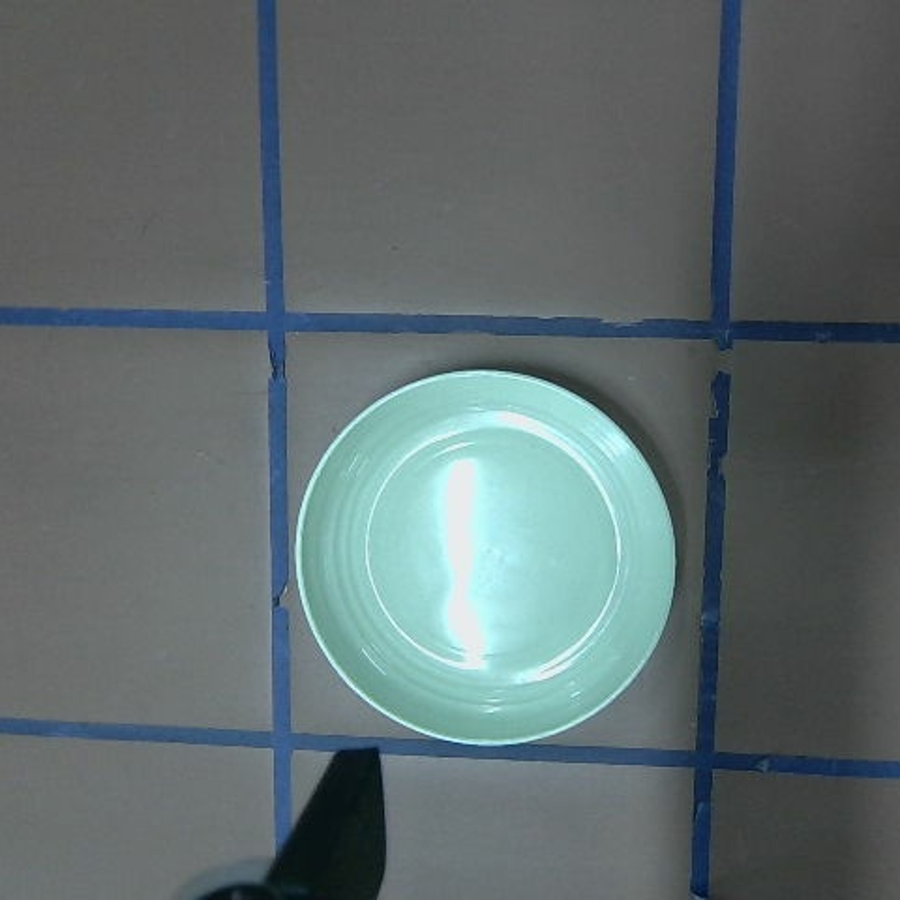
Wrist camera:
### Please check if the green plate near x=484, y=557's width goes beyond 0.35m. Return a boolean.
false

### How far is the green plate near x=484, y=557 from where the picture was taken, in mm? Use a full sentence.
The z-distance from the camera to the green plate near x=484, y=557 is 477mm.

